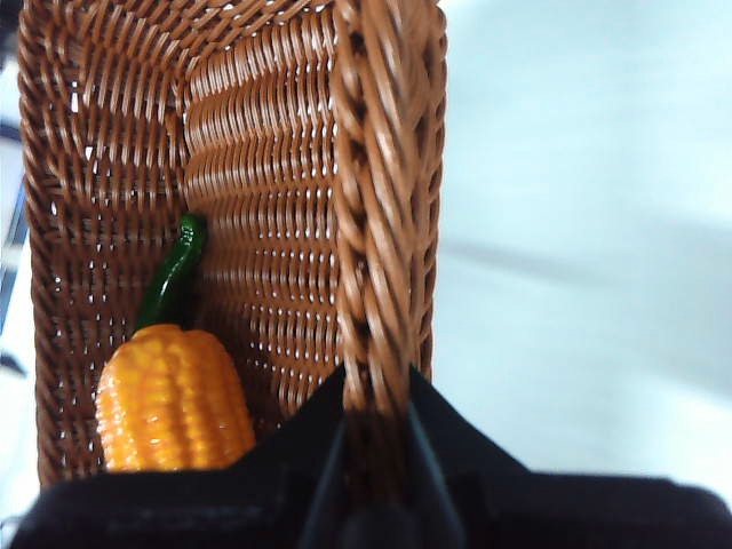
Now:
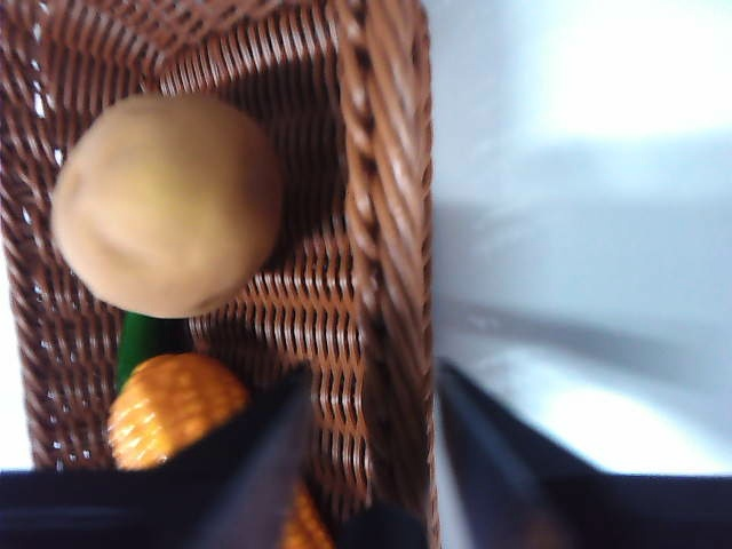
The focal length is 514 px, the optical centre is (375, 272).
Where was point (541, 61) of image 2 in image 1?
[693, 192]
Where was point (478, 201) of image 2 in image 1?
[625, 273]
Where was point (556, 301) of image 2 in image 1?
[670, 352]
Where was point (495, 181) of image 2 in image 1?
[642, 262]
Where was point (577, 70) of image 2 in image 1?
[717, 204]
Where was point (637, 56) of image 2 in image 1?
out of view
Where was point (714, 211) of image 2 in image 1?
out of view
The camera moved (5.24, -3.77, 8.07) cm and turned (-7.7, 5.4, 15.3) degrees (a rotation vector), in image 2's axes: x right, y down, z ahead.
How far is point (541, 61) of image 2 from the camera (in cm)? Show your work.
Same point in image 1: (693, 192)
Lens distortion: small
With the camera's turn undone = (693, 192) rotated by (7.7, -5.4, -15.3) degrees = (601, 51)
Parallax in x = 601 - 541 = 60 px
Pixels from centre = 601 - 375 = 226 px
Depth = (focal length · move right - pixels from centre · move ahead) / parallax = (514 · 5.24 - 226 · 8.07) / 60 = (2693.36 - 1823.82) / 60 = 869.54 / 60 = 14.5 cm
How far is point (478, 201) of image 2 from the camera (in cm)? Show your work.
Same point in image 1: (625, 273)
Lens distortion: small
With the camera's turn undone = (625, 273) rotated by (7.7, -5.4, -15.3) degrees = (554, 147)
Parallax in x = 554 - 478 = 76 px
Pixels from centre = 554 - 375 = 179 px
Depth = (focal length · move right - pixels from centre · move ahead) / parallax = (514 · 5.24 - 179 · 8.07) / 76 = (2693.36 - 1444.53) / 76 = 1248.83 / 76 = 16.4 cm
